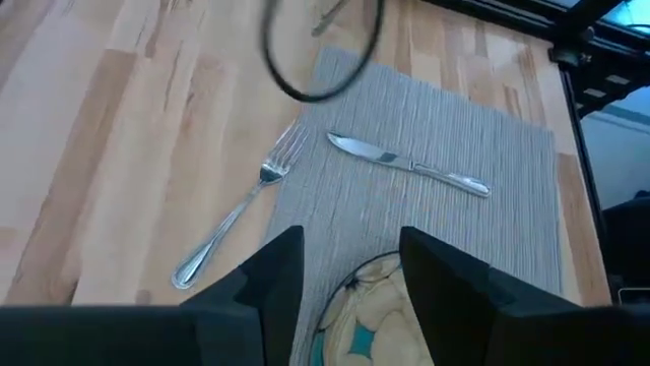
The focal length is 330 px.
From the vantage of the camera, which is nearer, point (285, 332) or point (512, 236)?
point (285, 332)

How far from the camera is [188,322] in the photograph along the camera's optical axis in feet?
0.11

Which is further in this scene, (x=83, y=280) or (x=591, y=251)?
(x=591, y=251)

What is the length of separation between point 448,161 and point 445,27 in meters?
0.23

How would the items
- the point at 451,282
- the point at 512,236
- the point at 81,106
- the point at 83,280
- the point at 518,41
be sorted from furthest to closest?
1. the point at 518,41
2. the point at 512,236
3. the point at 81,106
4. the point at 83,280
5. the point at 451,282

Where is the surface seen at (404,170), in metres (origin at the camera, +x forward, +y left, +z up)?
(0.391, -0.092, 0.018)

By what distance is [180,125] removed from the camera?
336 millimetres

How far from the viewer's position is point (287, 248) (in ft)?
0.28

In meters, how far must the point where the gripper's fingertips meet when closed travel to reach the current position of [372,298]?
0.23

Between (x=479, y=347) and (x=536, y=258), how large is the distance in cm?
41.1

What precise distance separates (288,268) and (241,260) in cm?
24.9

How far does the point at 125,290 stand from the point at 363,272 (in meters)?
0.21

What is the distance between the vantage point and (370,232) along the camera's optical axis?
35.3 cm

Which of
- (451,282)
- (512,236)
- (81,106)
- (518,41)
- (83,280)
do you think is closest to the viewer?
(451,282)

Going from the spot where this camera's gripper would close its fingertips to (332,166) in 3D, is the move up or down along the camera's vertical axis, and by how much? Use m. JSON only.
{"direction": "up", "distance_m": 0.041}

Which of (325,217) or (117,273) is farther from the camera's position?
(325,217)

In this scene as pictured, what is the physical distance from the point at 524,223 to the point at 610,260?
0.453 feet

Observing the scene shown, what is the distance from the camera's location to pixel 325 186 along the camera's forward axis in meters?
0.36

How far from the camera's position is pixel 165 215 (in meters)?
0.30

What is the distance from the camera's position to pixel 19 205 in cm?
27.5

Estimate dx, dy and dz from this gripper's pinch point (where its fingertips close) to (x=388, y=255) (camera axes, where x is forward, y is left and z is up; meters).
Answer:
(0.227, -0.052, -0.053)

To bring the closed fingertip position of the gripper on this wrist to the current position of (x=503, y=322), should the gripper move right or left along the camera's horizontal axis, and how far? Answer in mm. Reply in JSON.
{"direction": "right", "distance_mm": 20}

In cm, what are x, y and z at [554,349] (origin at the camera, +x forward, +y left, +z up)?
(4.6, -3.2, -2.3)

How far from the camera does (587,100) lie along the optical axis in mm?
676

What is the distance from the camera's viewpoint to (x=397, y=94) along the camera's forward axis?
428 millimetres

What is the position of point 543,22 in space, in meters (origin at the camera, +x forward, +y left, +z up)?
(0.544, -0.362, 0.272)

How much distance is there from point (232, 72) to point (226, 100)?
1.46 inches
